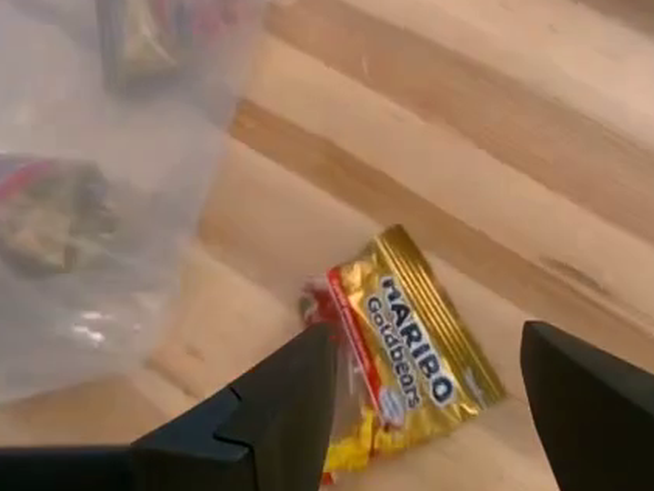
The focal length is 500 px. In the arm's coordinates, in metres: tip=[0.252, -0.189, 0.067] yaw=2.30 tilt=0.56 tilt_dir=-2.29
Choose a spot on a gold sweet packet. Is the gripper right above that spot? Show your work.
Gold sweet packet: pixel (418, 386)
Going straight down, the gripper lands at: (434, 345)
Error right in the image ≈ -0.006 m
Error up in the image ≈ -0.014 m
Image right, in the arm's axes = (cos(yaw), sin(yaw)) = (cos(2.30), sin(2.30)) = (-0.666, 0.746)
Image up, in the arm's axes = (-sin(yaw), cos(yaw)) = (-0.746, -0.666)
Move = error right × image right + error up × image up = -0.006 × (-0.666, 0.746) + (-0.014) × (-0.746, -0.666) = (0.014, 0.005) m
Target = tip + move = (0.252, -0.189) + (0.014, 0.005) = (0.266, -0.184) m
Length of the move = √(0.014² + 0.005²) = 0.015 m
Lined up (within 0.02 m)? 0.015 < 0.02, so yes
